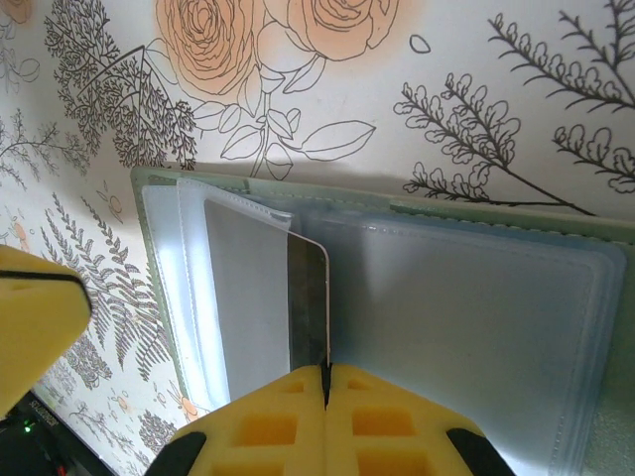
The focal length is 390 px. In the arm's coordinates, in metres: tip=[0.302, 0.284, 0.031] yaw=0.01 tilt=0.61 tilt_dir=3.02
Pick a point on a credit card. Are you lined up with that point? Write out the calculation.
Credit card: pixel (308, 298)
Going straight down, the gripper lands at: (348, 360)
Offset right in the image ≈ -0.010 m
Offset up in the image ≈ 0.018 m
Image right, in the arm's axes = (cos(yaw), sin(yaw)) = (cos(0.01), sin(0.01)) = (1.000, 0.010)
Image up, in the arm's axes = (-sin(yaw), cos(yaw)) = (-0.010, 1.000)
Move = offset right × image right + offset up × image up = -0.010 × (1.000, 0.010) + 0.018 × (-0.010, 1.000) = (-0.010, 0.018) m
New position = tip + move = (0.302, 0.284) + (-0.010, 0.018) = (0.292, 0.302) m
Distance to move = √((-0.010)² + 0.018²) = 0.021 m
Lined up (within 0.02 m)? 0.021 ≥ 0.02, so no
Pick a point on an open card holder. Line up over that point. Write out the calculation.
Open card holder: pixel (476, 288)
Going straight down, the gripper lands at: (348, 360)
Offset right in the image ≈ 0.028 m
Offset up in the image ≈ 0.029 m
Image right, in the arm's axes = (cos(yaw), sin(yaw)) = (cos(0.01), sin(0.01)) = (1.000, 0.010)
Image up, in the arm's axes = (-sin(yaw), cos(yaw)) = (-0.010, 1.000)
Move = offset right × image right + offset up × image up = 0.028 × (1.000, 0.010) + 0.029 × (-0.010, 1.000) = (0.028, 0.029) m
New position = tip + move = (0.302, 0.284) + (0.028, 0.029) = (0.330, 0.313) m
Distance to move = √(0.028² + 0.029²) = 0.040 m
Lined up before moving (within 0.02 m)? 0.040 ≥ 0.02, so no
